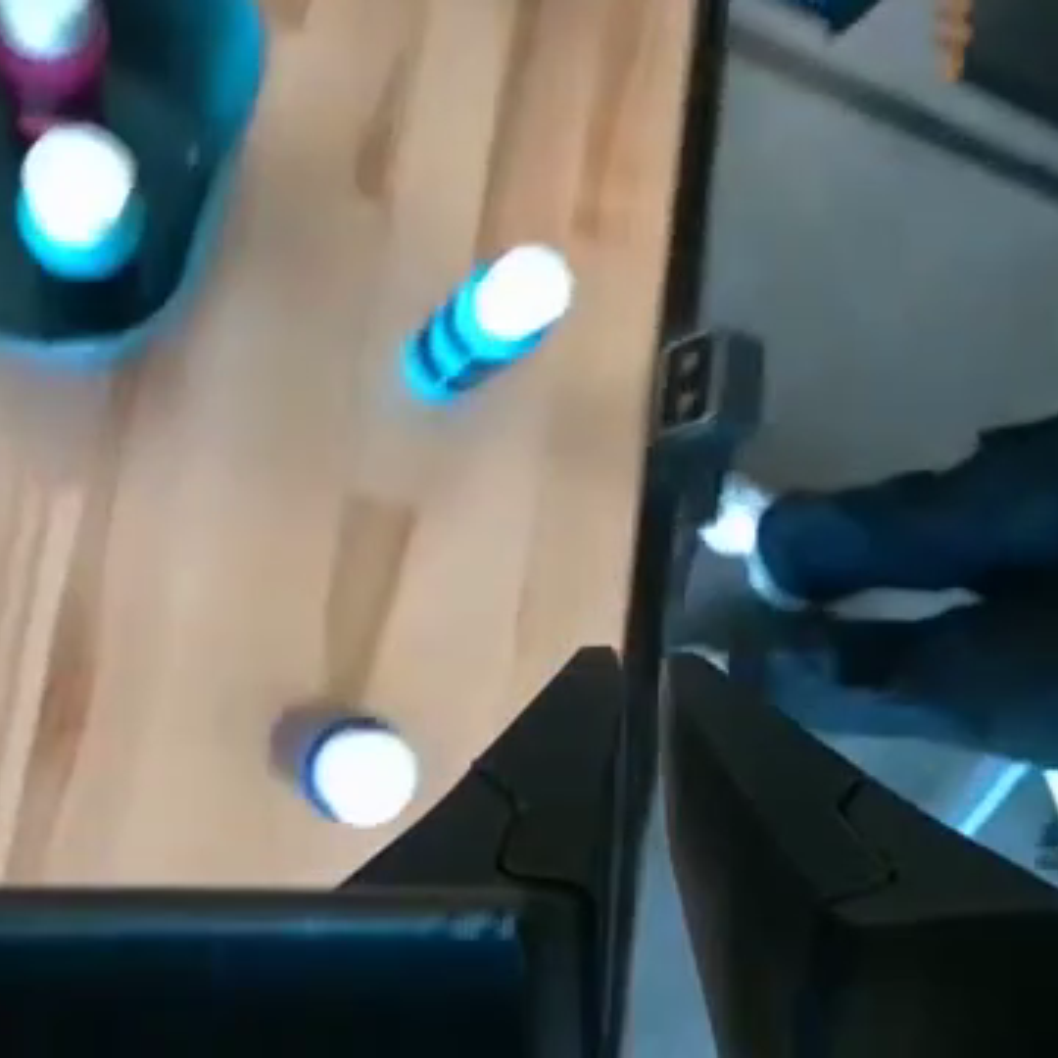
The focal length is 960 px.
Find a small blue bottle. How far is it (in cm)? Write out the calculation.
Location: (504, 310)
Edge pixels: (456, 292), (521, 356)
Size in pixels = √((521 - 456)² + (356 - 292)²) = 91 px
Real size ≈ 3.3 cm
Distance from the camera = focal length · real size / size in pixels = 960 · 3.3 / 91 = 34.8 cm
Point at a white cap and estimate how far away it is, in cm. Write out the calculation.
Location: (80, 163)
Edge pixels: (36, 223), (119, 140)
Size in pixels = √((119 - 36)² + (223 - 140)²) = 117 px
Real size ≈ 3.3 cm
Distance from the camera = focal length · real size / size in pixels = 960 · 3.3 / 117 = 27.1 cm
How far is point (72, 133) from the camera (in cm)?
26.1
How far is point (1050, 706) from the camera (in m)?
0.769
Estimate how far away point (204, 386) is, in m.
0.369
